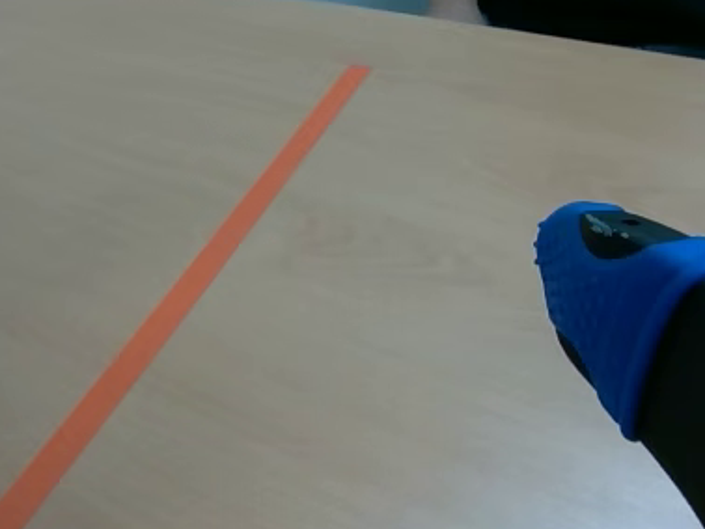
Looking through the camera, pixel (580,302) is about 10.5 centimeters away.
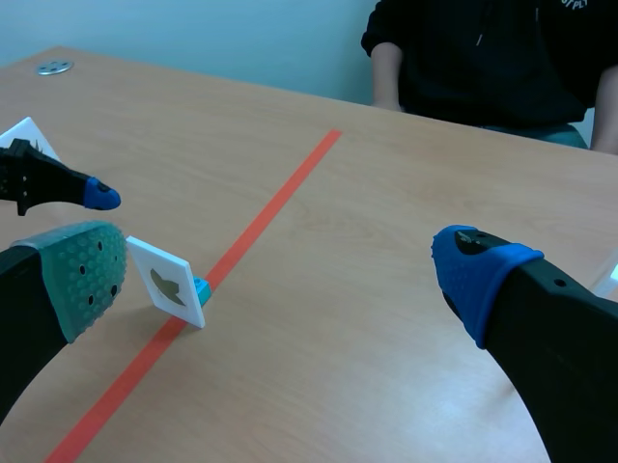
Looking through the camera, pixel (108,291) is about 10.6 centimeters away.
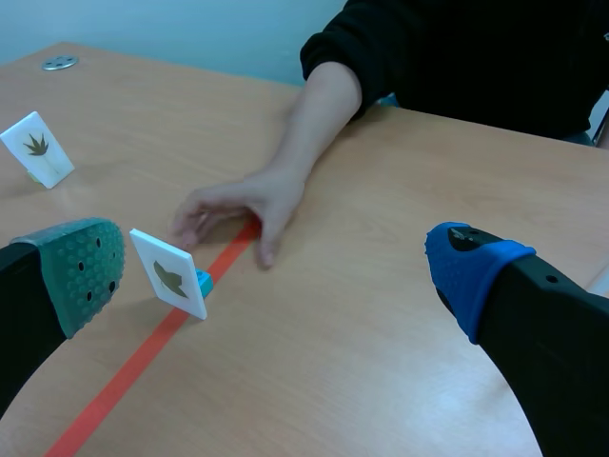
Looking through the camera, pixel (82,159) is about 56.2 centimeters away.
